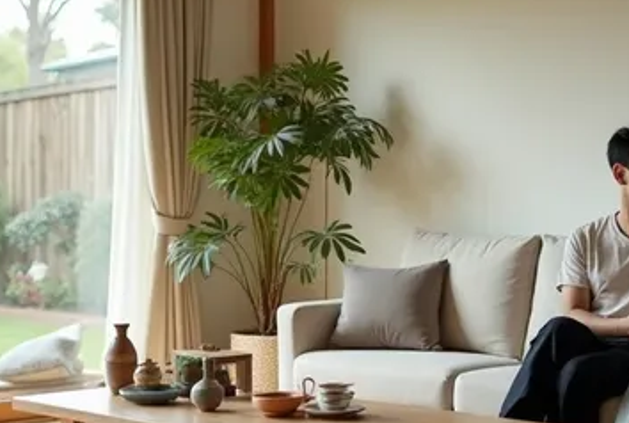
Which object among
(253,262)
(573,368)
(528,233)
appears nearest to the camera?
(573,368)

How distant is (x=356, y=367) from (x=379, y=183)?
144cm

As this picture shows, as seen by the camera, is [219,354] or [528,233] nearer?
[219,354]

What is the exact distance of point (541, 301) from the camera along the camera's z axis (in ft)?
14.6

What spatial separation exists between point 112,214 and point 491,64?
1.89m

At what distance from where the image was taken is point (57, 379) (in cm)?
565

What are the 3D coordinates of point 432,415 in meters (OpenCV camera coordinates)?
(0.33, 0.57, 3.46)

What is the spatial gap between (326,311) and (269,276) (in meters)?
0.97

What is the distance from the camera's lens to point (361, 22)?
5.71m

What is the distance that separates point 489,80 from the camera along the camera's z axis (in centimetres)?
513

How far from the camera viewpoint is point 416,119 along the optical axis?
5.46 meters

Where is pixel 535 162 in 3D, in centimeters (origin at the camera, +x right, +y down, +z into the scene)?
(88, -20, 494)

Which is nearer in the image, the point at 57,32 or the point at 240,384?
the point at 240,384

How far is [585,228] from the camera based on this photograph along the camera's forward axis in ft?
13.3

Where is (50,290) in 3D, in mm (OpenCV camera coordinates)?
(-1175, 355, 5690)

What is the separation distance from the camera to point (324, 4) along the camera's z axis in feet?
19.4

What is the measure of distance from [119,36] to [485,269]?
7.22 ft

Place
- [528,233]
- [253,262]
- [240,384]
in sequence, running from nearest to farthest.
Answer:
[240,384]
[528,233]
[253,262]

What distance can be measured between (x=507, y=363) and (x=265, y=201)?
159 centimetres

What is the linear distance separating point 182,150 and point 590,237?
2337 millimetres

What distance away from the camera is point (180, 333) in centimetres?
576

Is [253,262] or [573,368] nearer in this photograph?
[573,368]

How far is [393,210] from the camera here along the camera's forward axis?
5566mm
